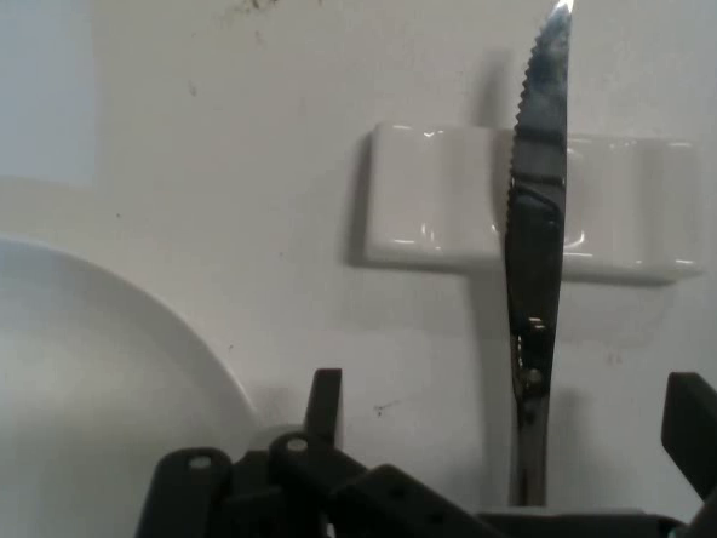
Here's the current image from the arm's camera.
Q: Please tell me the depth of the knife at <538, 282> as seen from the camera. Reply in plain English.
A: The knife at <538, 282> is at a depth of 22.1 cm.
Q: Please give distance of the knife at <538, 282> from point <458, 498>. Reply in plain English.
A: The Euclidean distance from the knife at <538, 282> to point <458, 498> measures 7.2 cm.
Q: What distance is point <264, 146> from the camera at? Reply in plain English.
A: The camera depth at point <264, 146> is 23.8 cm.
Q: Check whether the distance from the camera to point <458, 498> exceeds 40 cm.
A: no
Q: Estimate depth: point <532, 107>. Reply in plain English.
A: By my estimate, point <532, 107> is 21.8 cm from the camera.
Q: Say the depth of point <371, 353>. Reply in plain English.
A: Seen from the camera, point <371, 353> lies at a depth of 23.3 cm.
Q: How far is point <62, 448> to point <532, 107>? Reply in plain English.
A: The segment joining point <62, 448> and point <532, 107> has a length of 17.4 cm.
Q: How much distance separates the camera from point <62, 448>? Reply in plain English.
A: Point <62, 448> lies at roughly 22.2 cm from the camera.
